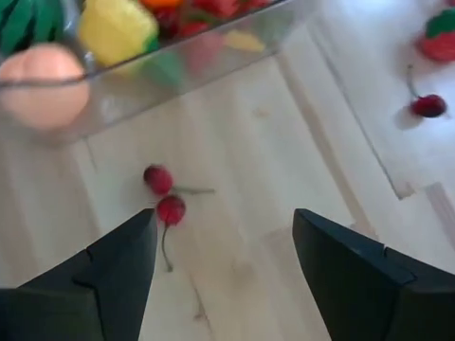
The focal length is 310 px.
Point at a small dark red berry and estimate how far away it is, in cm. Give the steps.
Location: (155, 175)
Edges: (147, 168), (170, 190)
Apparent size = √((170 − 147)² + (190 − 168)²) = 32 px
True size ≈ 2.3 cm
Distance from the camera = focal length × true size ÷ apparent size = 310 × 2.3 ÷ 32 = 22.3 cm
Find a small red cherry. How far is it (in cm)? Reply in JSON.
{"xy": [427, 107], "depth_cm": 25.3}
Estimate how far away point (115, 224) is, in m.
0.22
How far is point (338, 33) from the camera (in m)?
0.27
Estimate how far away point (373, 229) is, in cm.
23.8
